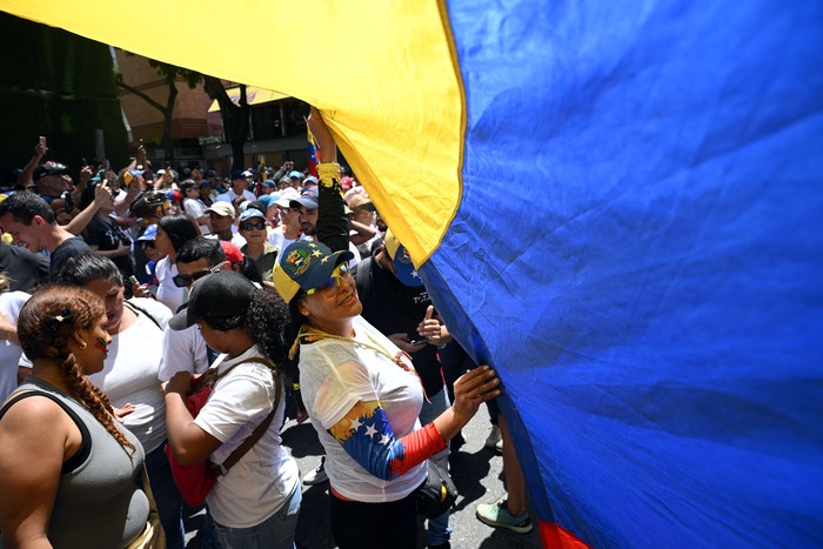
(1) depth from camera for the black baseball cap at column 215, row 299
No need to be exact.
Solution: Roughly 1.76 m.
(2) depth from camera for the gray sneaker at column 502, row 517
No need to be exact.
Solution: Roughly 2.55 m.
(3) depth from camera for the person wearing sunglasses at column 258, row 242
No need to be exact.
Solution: Roughly 3.45 m.
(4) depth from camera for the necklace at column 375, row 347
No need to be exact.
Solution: Roughly 1.69 m.
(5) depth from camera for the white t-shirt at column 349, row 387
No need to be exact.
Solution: Roughly 1.54 m.
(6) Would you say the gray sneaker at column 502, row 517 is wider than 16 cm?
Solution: No.
